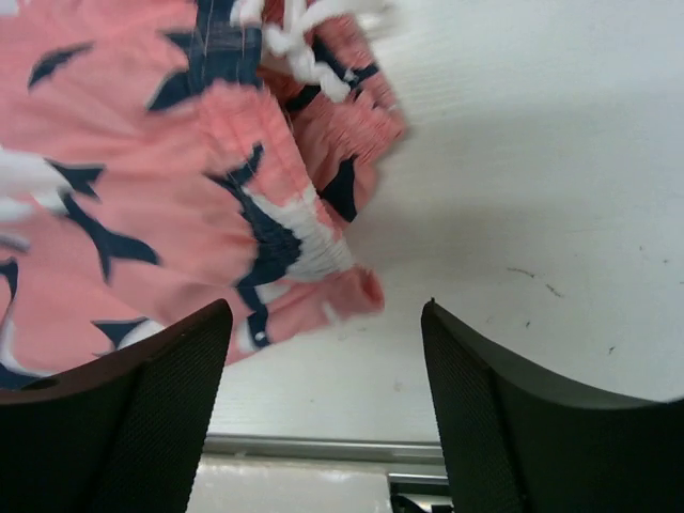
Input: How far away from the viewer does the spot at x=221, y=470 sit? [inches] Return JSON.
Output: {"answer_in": 15}
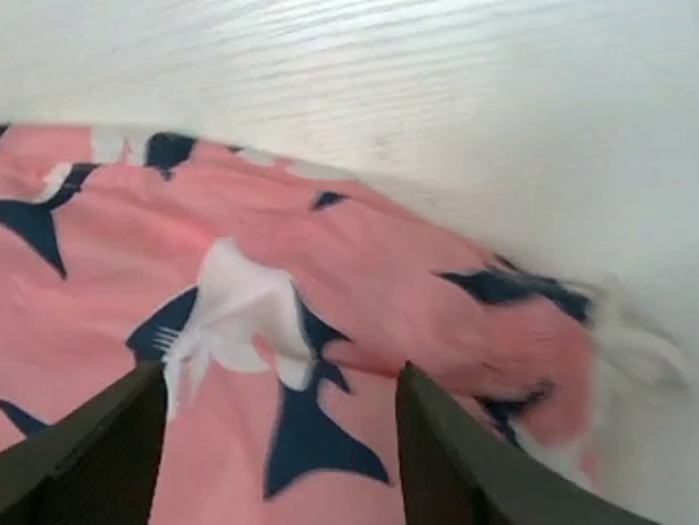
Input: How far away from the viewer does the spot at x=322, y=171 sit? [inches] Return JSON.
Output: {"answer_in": 11}
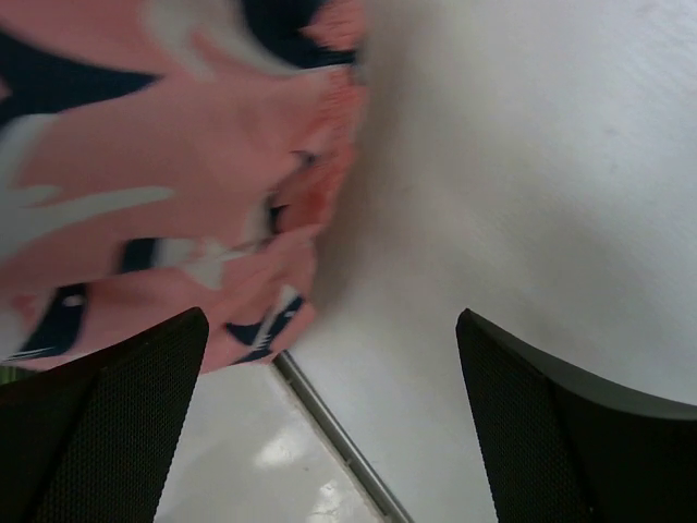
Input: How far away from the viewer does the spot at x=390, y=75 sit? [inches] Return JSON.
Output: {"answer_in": 11}
